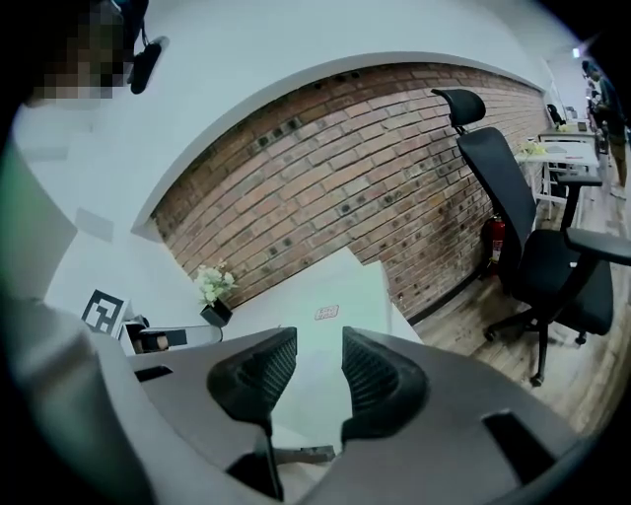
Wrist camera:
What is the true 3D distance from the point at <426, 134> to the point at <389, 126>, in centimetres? I get 22 centimetres.
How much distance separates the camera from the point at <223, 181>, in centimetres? 57 centimetres, roughly.
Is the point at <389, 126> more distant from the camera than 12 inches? yes
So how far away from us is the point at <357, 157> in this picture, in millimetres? It's roughly 576 millimetres from the lens.
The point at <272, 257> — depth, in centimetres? About 69 centimetres.
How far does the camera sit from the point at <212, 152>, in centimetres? That's 52 centimetres.
